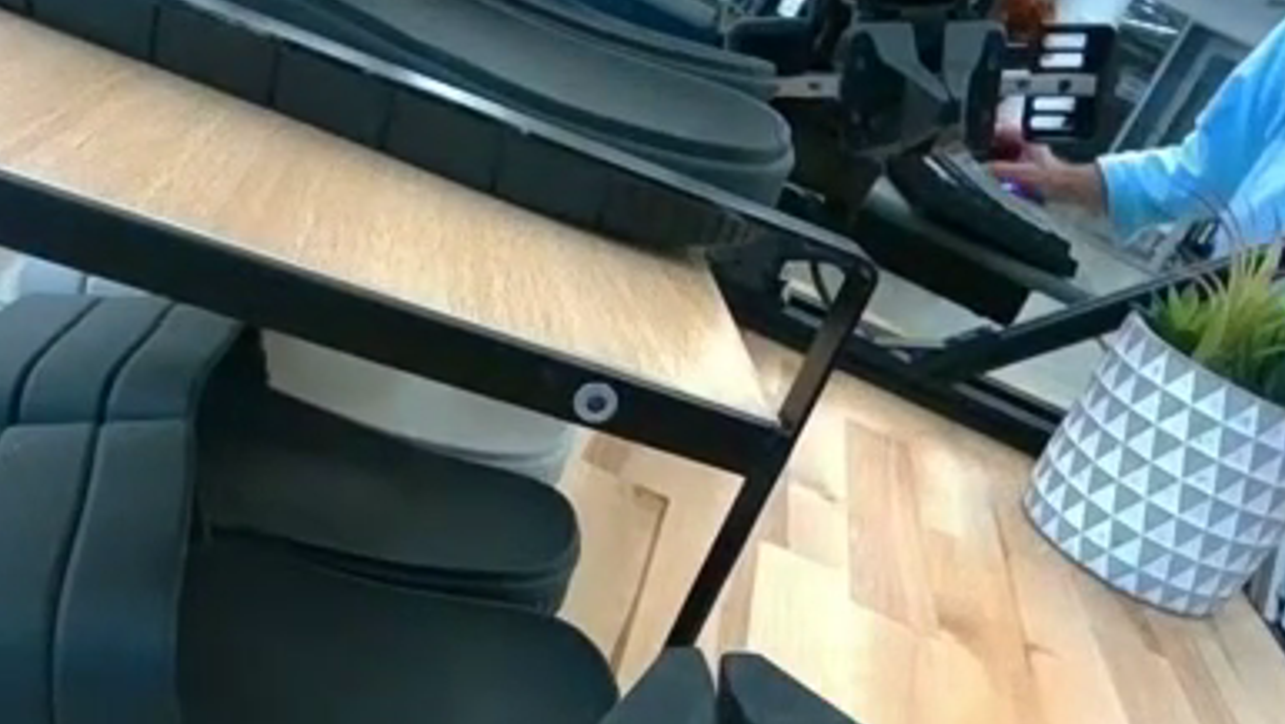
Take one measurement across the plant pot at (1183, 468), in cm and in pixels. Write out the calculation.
Real span ≈ 13.1 cm
Edge pixels: (1073, 408), (1282, 533)
Span in pixels = sqrt((1282 - 1073)^2 + (533 - 408)^2) = 244 px
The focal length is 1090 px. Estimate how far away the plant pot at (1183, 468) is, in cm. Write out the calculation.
Depth = focal length * real span / span in pixels = 1090 * 13.1 / 244 = 58.5 cm
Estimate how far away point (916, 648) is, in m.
0.421
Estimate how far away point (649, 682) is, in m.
0.095
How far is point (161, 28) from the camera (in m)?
0.217
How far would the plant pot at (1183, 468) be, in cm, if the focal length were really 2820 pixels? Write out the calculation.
Depth = focal length * real span / span in pixels = 2820 * 13.1 / 244 = 151.4 cm
